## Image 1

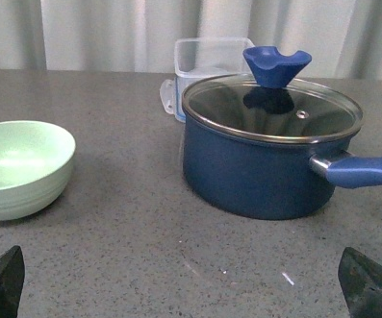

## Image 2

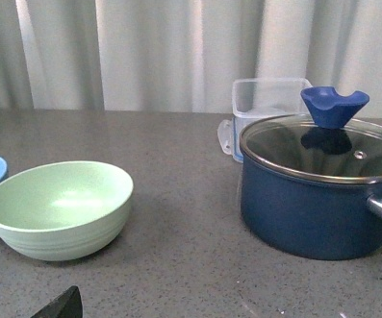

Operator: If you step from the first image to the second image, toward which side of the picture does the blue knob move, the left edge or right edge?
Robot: right edge
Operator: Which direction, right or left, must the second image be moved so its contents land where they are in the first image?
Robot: left
